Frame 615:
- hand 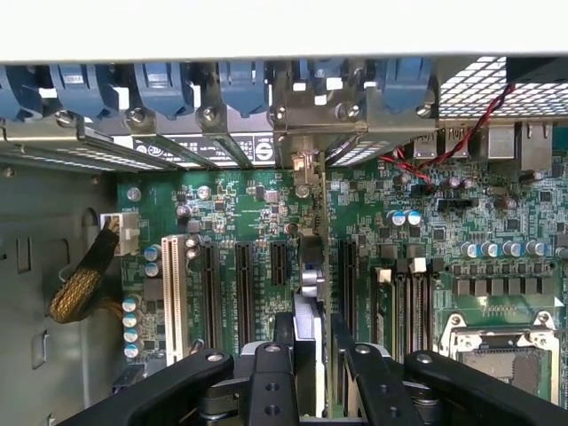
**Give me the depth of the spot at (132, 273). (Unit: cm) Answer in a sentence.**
The camera's distance to the spot at (132, 273) comes out to 20.8 cm.

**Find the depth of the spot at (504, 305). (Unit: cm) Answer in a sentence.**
Measured from the camera, the spot at (504, 305) is 21.4 cm away.

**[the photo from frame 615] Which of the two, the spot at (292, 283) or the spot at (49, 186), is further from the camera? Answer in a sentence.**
Of the spot at (292, 283) and the spot at (49, 186), the more distant from the viewpoint is the spot at (292, 283).

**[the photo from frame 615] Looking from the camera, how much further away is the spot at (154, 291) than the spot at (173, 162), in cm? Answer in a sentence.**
The camera's distance to the spot at (154, 291) is greater than its distance to the spot at (173, 162) by 2.9 cm.

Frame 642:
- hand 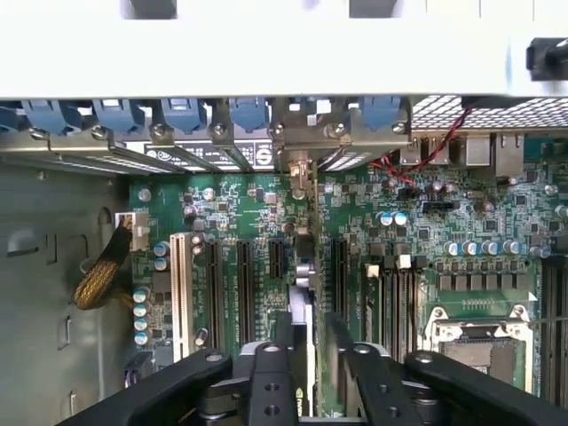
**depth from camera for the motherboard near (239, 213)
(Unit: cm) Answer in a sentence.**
The motherboard near (239, 213) is at a depth of 22.9 cm.

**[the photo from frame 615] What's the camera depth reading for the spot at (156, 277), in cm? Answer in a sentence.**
The z-distance from the camera to the spot at (156, 277) is 20.7 cm.

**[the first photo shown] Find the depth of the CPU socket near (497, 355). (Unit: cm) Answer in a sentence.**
From the lens, the CPU socket near (497, 355) is about 21.3 cm away.

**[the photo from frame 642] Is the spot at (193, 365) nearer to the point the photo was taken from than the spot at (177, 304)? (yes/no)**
yes

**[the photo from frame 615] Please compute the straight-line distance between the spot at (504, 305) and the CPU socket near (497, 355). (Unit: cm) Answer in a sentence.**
The straight-line distance between the spot at (504, 305) and the CPU socket near (497, 355) is 3.1 cm.

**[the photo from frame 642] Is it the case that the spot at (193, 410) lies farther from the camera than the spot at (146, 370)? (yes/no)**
no

